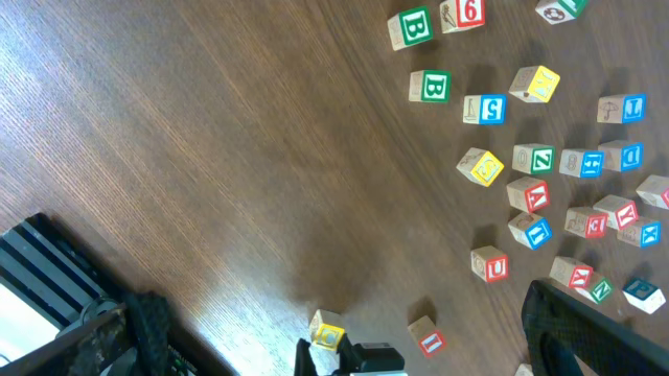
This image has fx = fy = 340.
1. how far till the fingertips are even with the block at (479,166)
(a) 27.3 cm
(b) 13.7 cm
(a) 27.3 cm
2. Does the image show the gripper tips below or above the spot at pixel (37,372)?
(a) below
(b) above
(b) above
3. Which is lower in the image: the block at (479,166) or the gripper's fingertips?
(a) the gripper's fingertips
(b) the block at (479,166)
(a) the gripper's fingertips
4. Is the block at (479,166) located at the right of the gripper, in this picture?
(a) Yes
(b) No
(a) Yes
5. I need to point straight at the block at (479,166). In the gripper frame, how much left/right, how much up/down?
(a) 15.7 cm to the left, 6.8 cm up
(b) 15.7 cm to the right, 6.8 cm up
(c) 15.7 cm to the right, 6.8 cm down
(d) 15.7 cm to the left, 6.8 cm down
(c) 15.7 cm to the right, 6.8 cm down
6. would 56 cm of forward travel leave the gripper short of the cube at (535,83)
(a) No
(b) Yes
(a) No
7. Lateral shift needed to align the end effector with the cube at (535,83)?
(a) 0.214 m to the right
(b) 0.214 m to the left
(a) 0.214 m to the right
